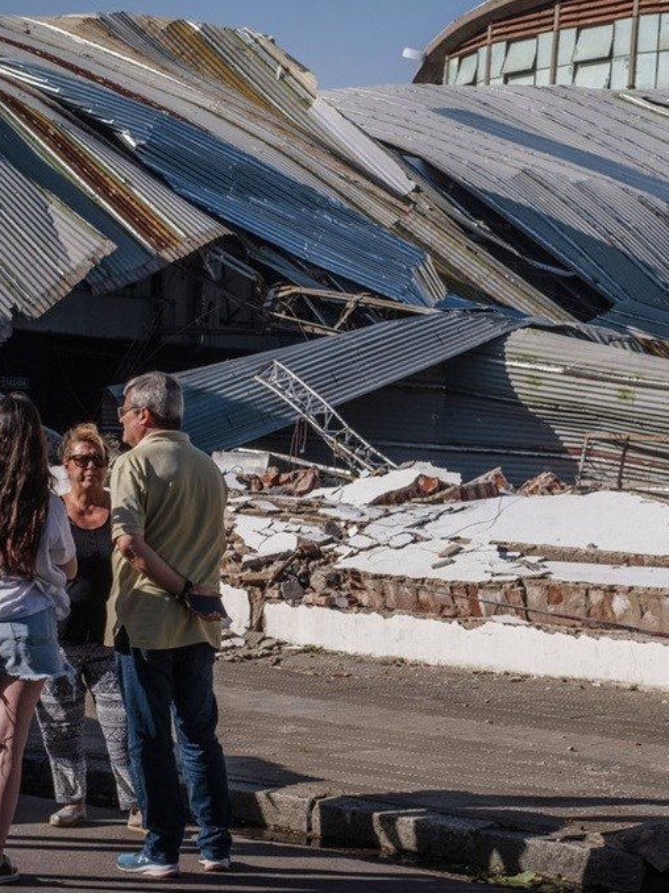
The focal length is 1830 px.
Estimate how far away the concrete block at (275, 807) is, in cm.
719.9
